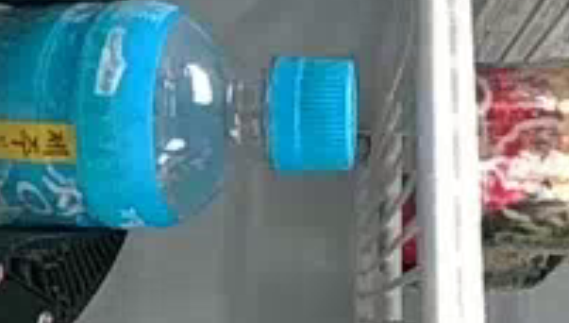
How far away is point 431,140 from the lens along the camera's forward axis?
158 mm

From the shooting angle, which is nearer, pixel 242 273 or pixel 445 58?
pixel 445 58

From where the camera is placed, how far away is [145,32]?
15.8 centimetres

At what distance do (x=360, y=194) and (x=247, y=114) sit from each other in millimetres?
329

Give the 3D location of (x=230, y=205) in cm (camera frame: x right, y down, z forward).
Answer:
(-4.4, 3.6, 52.3)

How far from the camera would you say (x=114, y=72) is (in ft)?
0.509

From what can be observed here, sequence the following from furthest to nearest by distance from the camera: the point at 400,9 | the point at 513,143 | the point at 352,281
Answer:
the point at 352,281, the point at 400,9, the point at 513,143

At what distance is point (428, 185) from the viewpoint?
157 mm

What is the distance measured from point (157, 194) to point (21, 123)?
38mm

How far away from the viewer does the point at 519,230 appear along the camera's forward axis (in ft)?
0.633

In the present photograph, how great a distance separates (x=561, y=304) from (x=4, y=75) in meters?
0.466

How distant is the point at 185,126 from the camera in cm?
16.6

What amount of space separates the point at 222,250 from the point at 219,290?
0.031m

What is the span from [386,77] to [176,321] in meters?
0.268

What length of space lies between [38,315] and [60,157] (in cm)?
3.8

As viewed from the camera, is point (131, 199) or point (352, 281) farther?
point (352, 281)

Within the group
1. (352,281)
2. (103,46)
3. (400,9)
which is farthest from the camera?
(352,281)

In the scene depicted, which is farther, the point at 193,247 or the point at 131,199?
the point at 193,247

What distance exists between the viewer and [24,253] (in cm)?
14.6

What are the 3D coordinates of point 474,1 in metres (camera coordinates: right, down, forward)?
(0.090, -0.076, 0.281)

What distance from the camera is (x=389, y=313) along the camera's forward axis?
1.004ft

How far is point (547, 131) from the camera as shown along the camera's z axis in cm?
18.4

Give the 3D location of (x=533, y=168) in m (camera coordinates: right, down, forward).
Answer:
(0.076, 0.002, 0.184)
